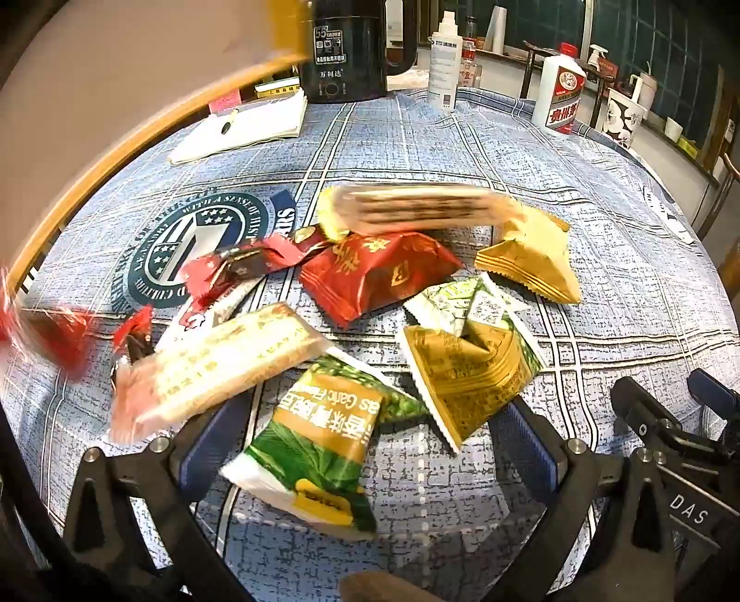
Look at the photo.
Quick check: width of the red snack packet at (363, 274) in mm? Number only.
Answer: 31
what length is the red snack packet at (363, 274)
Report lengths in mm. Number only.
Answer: 61
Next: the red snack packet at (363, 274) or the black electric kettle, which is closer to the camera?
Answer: red snack packet
